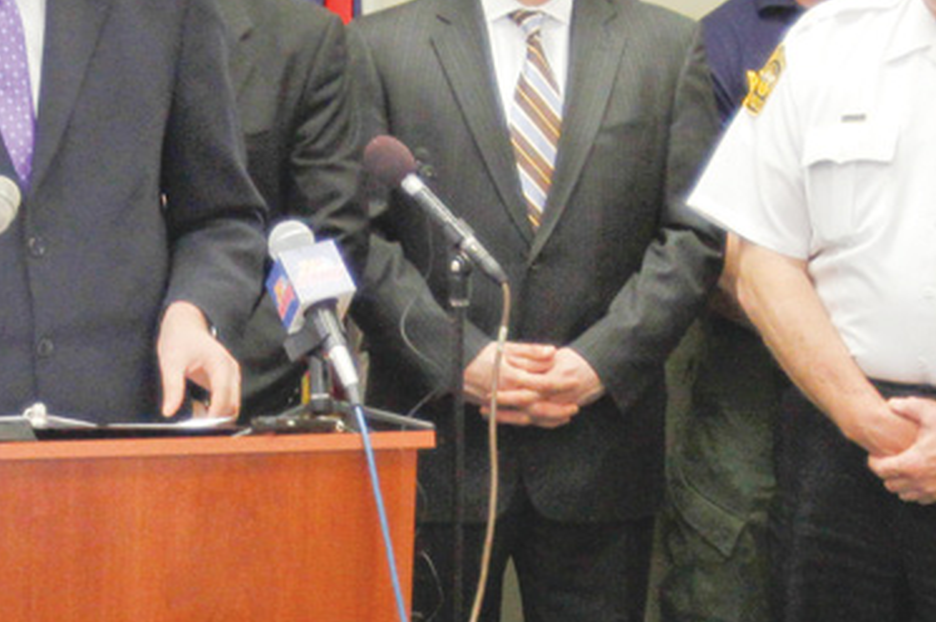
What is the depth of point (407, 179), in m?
2.635
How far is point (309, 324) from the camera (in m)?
2.361
